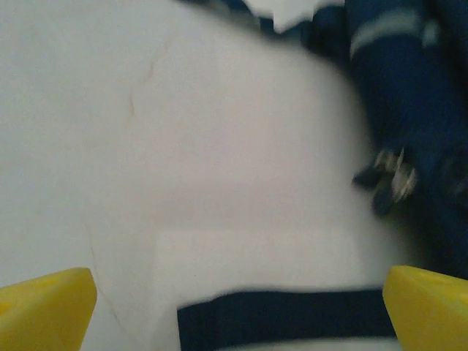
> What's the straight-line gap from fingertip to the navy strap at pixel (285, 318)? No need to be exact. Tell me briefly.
About 7 cm from the navy strap at pixel (285, 318).
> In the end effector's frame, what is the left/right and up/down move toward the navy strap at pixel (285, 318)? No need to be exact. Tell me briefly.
It's 2 cm to the right and 6 cm down.
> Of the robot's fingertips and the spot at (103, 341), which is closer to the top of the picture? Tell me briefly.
The robot's fingertips are closer to the top edge than the spot at (103, 341).
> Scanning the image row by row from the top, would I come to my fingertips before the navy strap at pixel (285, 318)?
Yes.
